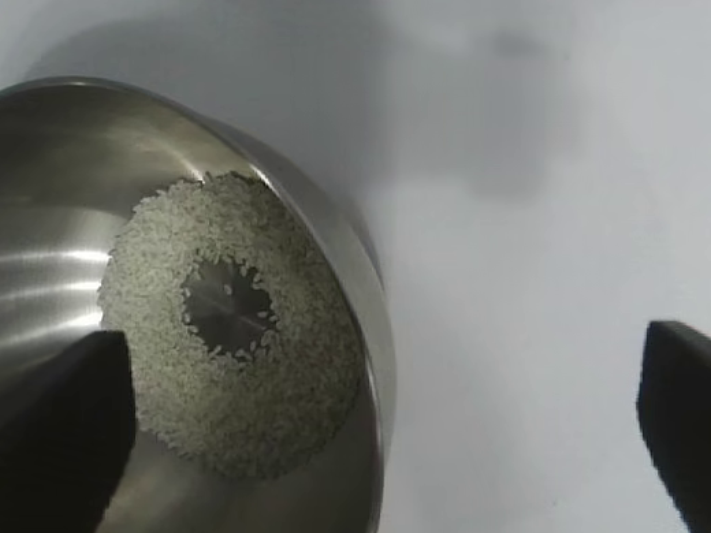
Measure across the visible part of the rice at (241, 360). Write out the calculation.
Real size ≈ 12.9 cm
Edges: (176, 183), (283, 472)
Apparent size = sqrt((283 - 176)^2 + (472 - 183)^2) = 308 px
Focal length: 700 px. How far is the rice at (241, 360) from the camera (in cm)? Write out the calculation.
Depth = focal length * real size / apparent size = 700 * 12.9 / 308 = 29.3 cm
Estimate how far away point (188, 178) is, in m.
0.300
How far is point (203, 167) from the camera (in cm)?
29.7
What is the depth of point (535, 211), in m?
0.261
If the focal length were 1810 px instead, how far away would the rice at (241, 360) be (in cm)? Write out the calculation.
Depth = focal length * real size / apparent size = 1810 * 12.9 / 308 = 75.8 cm
